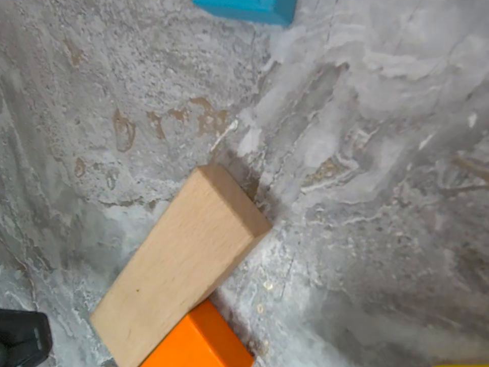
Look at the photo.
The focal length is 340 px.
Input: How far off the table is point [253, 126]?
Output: 0.0 centimetres
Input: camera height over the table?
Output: 10.6 centimetres
